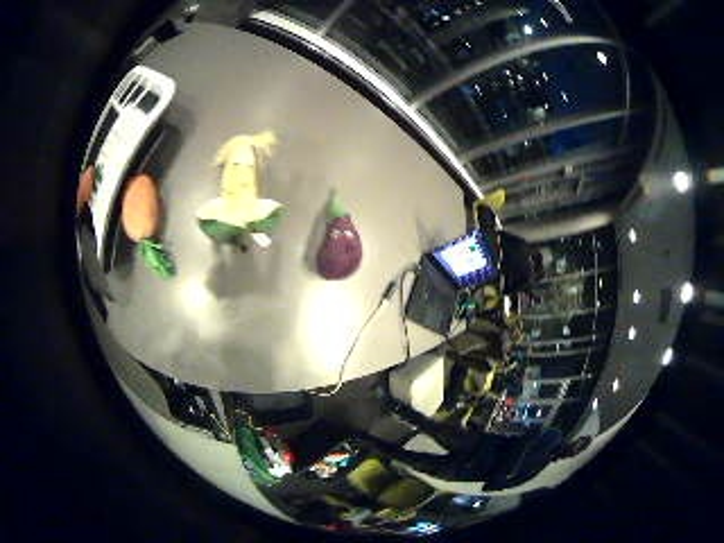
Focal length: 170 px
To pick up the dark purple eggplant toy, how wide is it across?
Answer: 7.1 cm.
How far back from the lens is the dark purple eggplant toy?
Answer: 32.6 cm.
